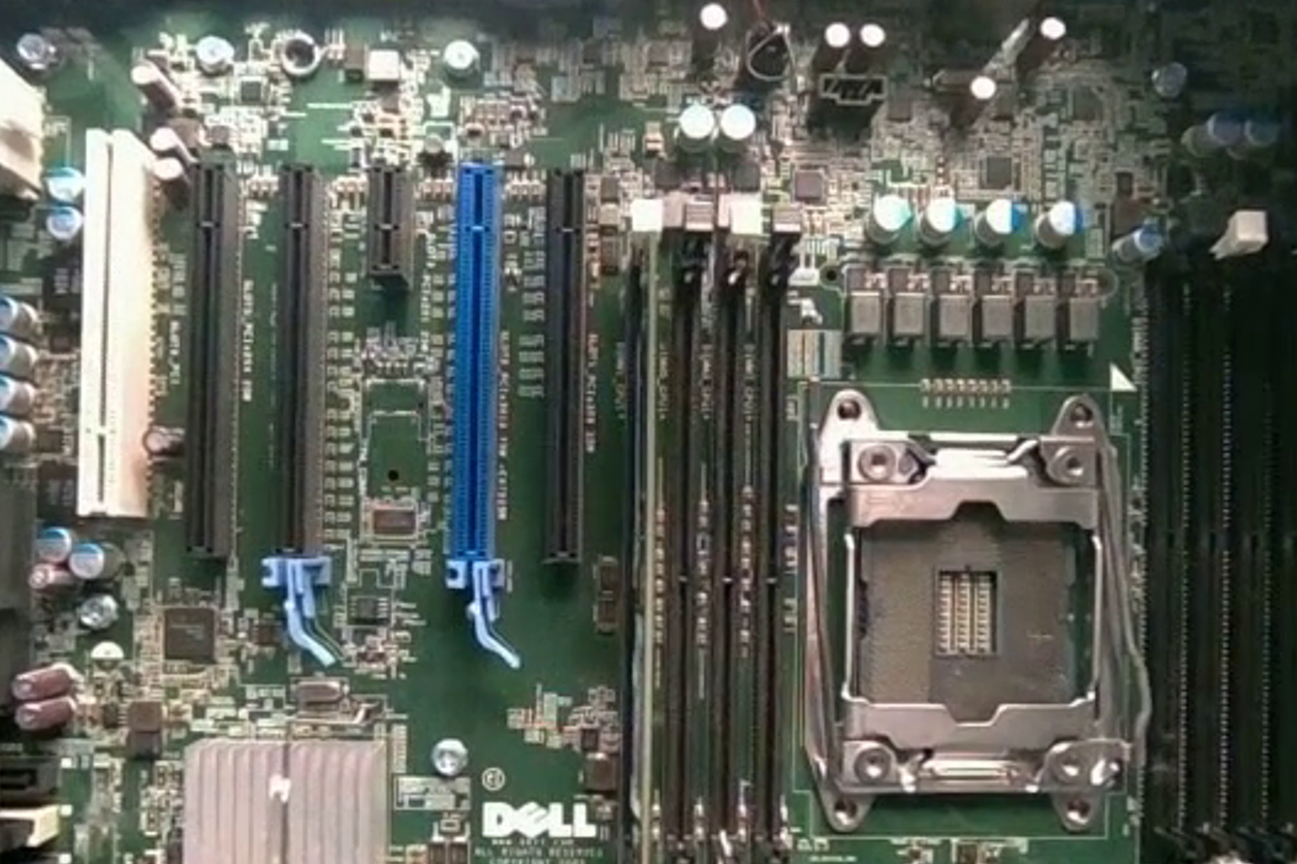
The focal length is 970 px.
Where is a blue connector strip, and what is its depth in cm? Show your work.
Location: (473, 572)
Opposite edges: (462, 166), (484, 648)
Span in pixels = sqrt((484 - 462)^2 + (648 - 166)^2) = 483 px
Physical span: about 11.0 cm
Distance from the camera = focal length * physical span / span in pixels = 970 * 11.0 / 483 = 22.1 cm
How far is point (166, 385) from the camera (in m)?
0.230
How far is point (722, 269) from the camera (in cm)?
22.9
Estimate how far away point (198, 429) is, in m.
0.220
